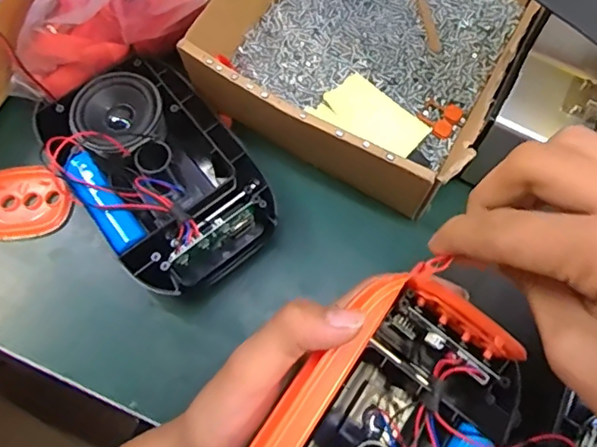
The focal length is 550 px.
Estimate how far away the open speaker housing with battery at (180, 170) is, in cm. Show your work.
Opposite edges: (92, 78), (228, 275)
Real size ≈ 14.8 cm
Apparent size = sqrt((228 - 92)^2 + (275 - 78)^2) = 239 px
Depth = focal length * real size / apparent size = 550 * 14.8 / 239 = 34.1 cm
